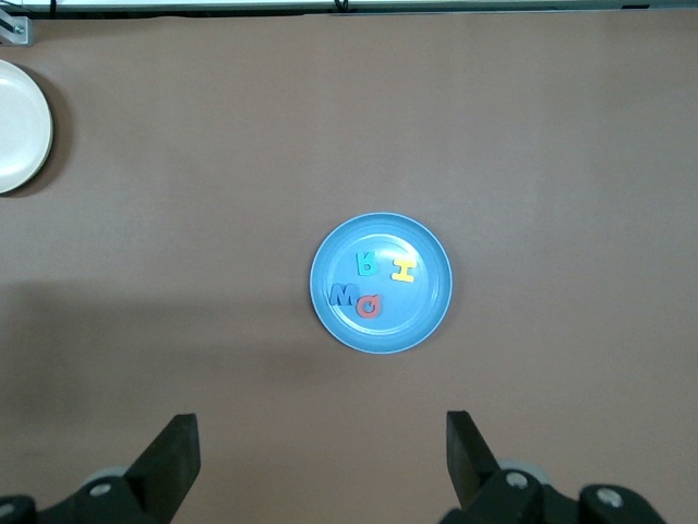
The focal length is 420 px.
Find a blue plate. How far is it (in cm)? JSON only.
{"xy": [382, 281], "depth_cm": 60.8}
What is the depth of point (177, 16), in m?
0.620
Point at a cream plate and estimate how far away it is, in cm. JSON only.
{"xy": [25, 114], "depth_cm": 62.8}
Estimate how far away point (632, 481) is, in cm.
59.9
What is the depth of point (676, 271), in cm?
59.2
